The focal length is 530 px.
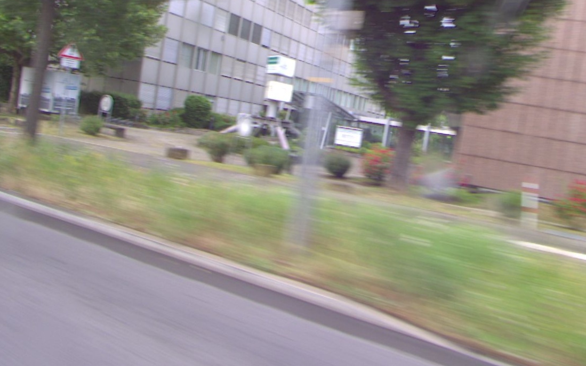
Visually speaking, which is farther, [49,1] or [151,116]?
[151,116]

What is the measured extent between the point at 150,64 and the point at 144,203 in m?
30.8

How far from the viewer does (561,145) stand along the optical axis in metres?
20.7

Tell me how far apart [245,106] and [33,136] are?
35.6 metres

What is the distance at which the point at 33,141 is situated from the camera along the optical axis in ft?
36.9

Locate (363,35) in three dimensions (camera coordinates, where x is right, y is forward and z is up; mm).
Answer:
(1953, 14169, 3890)

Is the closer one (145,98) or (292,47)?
(145,98)

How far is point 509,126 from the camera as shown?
70.0 feet

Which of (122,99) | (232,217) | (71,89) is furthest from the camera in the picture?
(122,99)

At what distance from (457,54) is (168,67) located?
2856cm

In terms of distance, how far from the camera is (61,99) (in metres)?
27.9

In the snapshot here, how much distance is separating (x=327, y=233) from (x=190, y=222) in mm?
1786

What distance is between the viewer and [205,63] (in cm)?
4154

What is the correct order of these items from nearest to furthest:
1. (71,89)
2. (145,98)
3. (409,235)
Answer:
(409,235)
(71,89)
(145,98)

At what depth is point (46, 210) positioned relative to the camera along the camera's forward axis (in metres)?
7.81

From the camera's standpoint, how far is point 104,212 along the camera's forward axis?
7561mm

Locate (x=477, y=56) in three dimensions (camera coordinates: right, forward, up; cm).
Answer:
(482, 1319, 319)

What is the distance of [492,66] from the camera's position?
1321 cm

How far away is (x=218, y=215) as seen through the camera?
657cm

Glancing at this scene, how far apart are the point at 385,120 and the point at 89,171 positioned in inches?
1400

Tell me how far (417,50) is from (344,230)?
972 centimetres

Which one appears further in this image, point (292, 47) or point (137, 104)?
point (292, 47)

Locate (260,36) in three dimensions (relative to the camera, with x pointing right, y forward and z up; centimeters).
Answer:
(-280, 4653, 1251)
